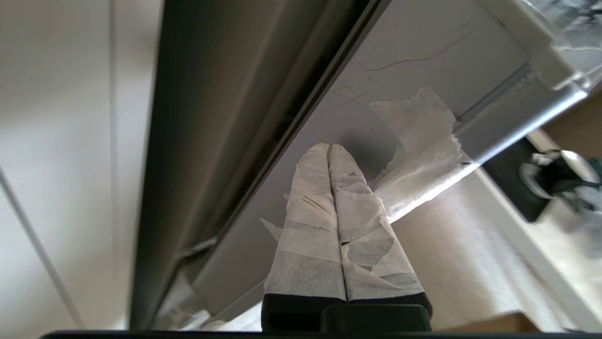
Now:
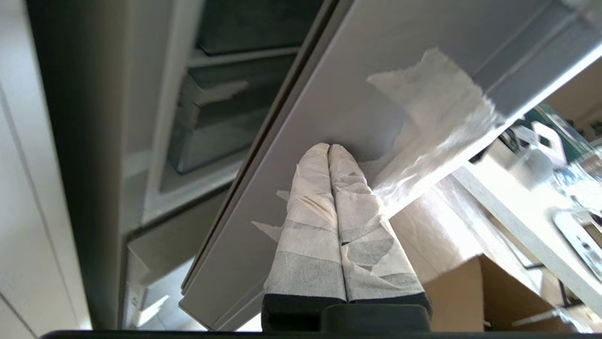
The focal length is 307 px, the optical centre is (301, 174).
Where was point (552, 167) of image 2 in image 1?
out of view
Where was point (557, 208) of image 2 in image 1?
out of view
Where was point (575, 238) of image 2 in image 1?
out of view
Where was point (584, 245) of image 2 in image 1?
out of view
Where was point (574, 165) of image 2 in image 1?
out of view
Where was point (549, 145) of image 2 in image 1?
out of view
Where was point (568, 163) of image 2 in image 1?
out of view
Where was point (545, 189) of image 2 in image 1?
out of view
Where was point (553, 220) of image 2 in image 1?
out of view
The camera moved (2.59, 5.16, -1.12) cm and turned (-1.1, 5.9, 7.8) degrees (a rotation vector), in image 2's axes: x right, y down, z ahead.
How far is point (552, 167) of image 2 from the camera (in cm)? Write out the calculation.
Same point in image 1: out of view, so can't triangulate
Depth ≈ 75.2 cm
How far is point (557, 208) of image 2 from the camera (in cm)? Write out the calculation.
Same point in image 1: out of view, so can't triangulate
Depth ≈ 76.4 cm
